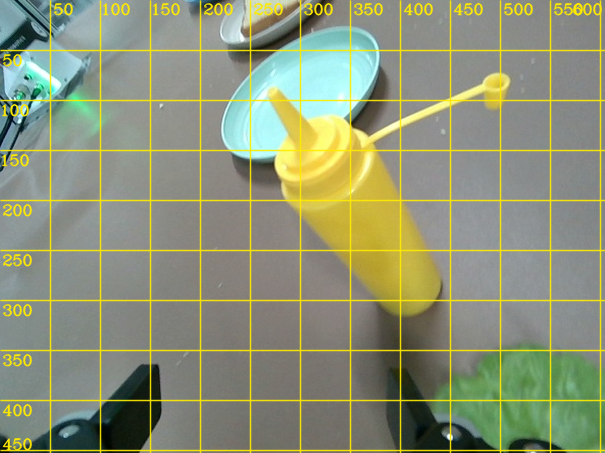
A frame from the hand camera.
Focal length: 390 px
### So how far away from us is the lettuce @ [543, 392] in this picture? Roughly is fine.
0.20m

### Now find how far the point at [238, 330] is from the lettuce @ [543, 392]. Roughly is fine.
0.22m

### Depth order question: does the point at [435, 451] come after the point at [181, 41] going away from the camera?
no

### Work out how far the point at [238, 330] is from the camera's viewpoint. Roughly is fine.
0.33m

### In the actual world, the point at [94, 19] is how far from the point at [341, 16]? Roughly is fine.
1.19m

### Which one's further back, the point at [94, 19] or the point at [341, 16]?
the point at [94, 19]

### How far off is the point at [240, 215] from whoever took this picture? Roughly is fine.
0.41m

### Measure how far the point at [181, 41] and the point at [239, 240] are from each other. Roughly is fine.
0.58m

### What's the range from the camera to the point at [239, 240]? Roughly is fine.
0.39m

